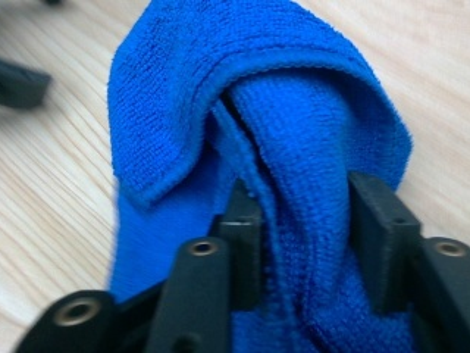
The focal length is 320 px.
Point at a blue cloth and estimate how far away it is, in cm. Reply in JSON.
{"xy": [247, 99], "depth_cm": 8.2}
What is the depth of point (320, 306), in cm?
8.2
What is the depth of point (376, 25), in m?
0.193
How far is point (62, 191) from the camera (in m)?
0.142
